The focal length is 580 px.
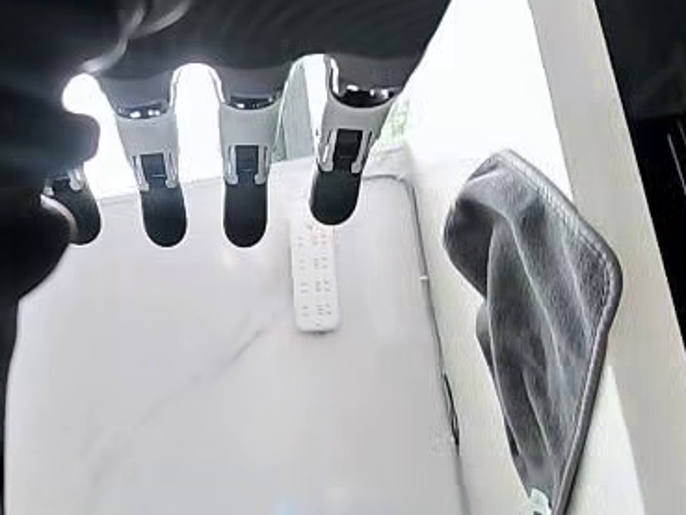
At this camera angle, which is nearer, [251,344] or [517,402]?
[517,402]

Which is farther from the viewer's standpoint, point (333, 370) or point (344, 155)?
point (333, 370)

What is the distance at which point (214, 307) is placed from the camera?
3.008 feet

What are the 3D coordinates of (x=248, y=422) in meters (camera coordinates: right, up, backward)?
(-0.143, -0.254, -0.873)

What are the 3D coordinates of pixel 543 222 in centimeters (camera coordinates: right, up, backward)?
(12.9, 2.2, -42.8)

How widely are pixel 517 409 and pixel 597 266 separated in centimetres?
15.3

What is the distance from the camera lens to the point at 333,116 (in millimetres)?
151

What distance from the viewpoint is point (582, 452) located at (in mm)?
411

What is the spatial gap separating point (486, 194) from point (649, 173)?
12.2cm

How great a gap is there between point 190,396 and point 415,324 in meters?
0.362

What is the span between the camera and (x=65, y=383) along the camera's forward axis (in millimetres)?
871

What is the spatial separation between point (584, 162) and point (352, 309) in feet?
1.821

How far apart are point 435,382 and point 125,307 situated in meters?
0.497

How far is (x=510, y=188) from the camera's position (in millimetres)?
485

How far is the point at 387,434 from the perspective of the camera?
0.875m

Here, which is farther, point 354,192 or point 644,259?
point 644,259

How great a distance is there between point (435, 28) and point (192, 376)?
85.2 centimetres

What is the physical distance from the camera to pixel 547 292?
1.386 ft

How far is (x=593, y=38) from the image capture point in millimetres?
419

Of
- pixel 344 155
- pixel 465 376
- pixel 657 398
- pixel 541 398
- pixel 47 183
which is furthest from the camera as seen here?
pixel 465 376

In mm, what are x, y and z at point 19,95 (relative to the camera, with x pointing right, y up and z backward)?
(-33, 17, -56)

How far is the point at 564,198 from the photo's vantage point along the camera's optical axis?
40.3 cm

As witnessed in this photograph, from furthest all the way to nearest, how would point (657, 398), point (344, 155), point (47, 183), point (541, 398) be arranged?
point (541, 398), point (657, 398), point (344, 155), point (47, 183)
